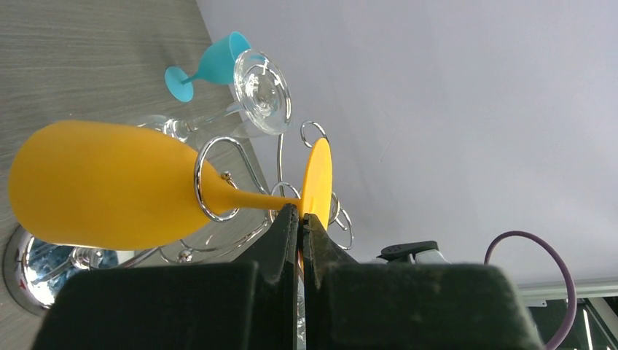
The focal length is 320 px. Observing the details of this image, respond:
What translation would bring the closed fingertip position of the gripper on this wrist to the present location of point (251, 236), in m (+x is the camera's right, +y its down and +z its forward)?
(-0.135, 0.126, 0.601)

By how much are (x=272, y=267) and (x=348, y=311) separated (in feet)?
0.158

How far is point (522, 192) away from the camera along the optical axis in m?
0.739

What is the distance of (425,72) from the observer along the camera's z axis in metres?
0.705

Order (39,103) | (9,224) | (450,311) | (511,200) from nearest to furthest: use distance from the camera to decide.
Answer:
(450,311)
(9,224)
(39,103)
(511,200)

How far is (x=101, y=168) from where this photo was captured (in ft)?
0.483

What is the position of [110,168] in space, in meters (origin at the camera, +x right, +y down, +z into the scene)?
(-0.094, -0.004, 0.148)

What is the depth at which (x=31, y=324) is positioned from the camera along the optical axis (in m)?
0.352

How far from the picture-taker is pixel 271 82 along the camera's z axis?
0.854ft

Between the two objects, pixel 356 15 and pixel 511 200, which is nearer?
pixel 356 15

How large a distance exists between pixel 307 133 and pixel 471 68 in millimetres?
408

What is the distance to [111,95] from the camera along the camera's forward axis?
1.661 feet

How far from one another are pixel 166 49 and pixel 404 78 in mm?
521

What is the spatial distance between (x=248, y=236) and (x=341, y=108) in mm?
388

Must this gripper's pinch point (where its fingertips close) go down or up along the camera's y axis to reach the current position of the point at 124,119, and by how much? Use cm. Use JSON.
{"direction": "up", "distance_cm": 11.1}

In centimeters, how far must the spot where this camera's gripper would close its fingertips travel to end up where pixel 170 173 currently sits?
6.8

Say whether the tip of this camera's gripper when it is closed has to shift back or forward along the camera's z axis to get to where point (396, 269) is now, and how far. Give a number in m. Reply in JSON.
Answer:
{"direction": "back", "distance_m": 0.116}

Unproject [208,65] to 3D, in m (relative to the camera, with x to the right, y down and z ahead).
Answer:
(-0.187, -0.206, 0.586)

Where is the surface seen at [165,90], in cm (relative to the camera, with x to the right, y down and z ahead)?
(-28.2, -16.7, 61.6)

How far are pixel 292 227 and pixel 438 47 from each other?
0.703 m

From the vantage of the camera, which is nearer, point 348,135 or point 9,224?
point 9,224

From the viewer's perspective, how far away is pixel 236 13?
2.550ft

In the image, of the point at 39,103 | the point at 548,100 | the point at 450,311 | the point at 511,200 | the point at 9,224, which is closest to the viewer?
the point at 450,311

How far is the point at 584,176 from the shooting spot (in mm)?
691

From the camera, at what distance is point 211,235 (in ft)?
2.103

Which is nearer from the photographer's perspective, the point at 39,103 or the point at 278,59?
the point at 39,103

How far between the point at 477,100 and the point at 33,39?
79.8cm
